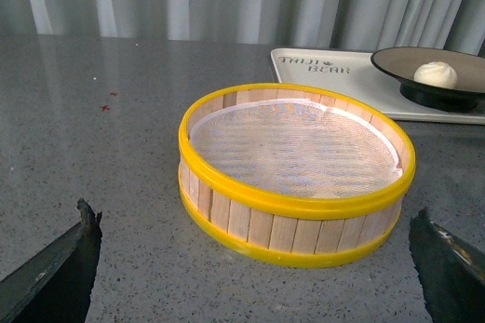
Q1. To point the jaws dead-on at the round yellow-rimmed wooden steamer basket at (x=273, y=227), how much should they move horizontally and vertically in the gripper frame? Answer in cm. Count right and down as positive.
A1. 3.3, 12.0

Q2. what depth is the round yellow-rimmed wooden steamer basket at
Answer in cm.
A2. 28.0

